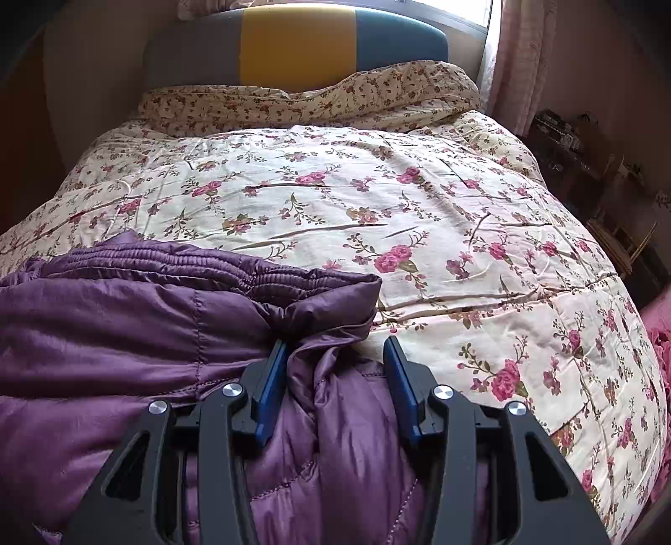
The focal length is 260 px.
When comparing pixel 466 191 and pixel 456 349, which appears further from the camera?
pixel 466 191

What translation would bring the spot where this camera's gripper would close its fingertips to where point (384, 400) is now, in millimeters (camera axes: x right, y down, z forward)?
(19, 10, -35)

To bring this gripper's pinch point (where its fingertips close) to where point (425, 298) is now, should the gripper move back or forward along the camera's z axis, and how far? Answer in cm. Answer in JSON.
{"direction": "forward", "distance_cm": 2.2}

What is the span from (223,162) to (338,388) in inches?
10.56

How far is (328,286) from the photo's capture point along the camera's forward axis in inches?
4.87

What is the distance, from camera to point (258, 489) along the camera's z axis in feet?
0.199

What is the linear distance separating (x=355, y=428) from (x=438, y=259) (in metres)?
0.134

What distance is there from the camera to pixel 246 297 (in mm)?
118

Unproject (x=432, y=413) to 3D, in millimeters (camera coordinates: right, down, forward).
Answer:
(30, 40, 69)

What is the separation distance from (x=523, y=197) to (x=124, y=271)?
1.375ft

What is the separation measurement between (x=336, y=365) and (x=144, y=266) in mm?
109

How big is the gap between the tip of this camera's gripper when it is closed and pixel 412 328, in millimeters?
44

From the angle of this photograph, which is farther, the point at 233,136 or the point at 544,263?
the point at 233,136

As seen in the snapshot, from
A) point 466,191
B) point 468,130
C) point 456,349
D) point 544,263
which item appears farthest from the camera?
point 468,130

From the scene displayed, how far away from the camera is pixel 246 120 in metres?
0.645

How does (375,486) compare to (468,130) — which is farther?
(468,130)

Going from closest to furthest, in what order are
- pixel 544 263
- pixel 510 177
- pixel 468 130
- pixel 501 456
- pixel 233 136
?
pixel 501 456, pixel 544 263, pixel 510 177, pixel 233 136, pixel 468 130

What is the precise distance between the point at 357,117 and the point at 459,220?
68.7 cm

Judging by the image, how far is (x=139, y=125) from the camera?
20.09 inches

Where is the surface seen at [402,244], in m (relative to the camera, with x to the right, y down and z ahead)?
(0.049, -0.027, 0.181)

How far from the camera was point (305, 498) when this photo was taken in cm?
6.2

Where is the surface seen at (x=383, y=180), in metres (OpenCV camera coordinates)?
(0.050, -0.103, 0.244)

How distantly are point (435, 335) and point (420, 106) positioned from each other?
0.862 metres

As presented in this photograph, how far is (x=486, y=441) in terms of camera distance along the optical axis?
59 mm

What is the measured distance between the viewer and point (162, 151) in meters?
0.408

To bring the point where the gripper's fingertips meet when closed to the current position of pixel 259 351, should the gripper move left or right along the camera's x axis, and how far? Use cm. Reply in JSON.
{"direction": "left", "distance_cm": 3.4}
